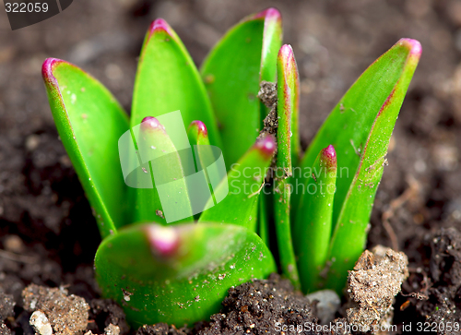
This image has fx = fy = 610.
Which has the larger distance to the camera, point (400,214) or the green leaf seen at (362,149)? Answer in a sentence. Out of point (400,214) and the green leaf seen at (362,149), the one further from the camera is point (400,214).
Which has the larger distance to the camera, the pointed leaf tip seen at (162,240) or the small stone seen at (325,305)? Answer in a sentence. Out of the pointed leaf tip seen at (162,240) and the small stone seen at (325,305), the one further from the camera is the small stone.
Which has the larger distance to the camera, point (176,241) or point (313,248)? Answer in a sentence. Out of point (176,241) and point (313,248), the one further from the camera is point (313,248).
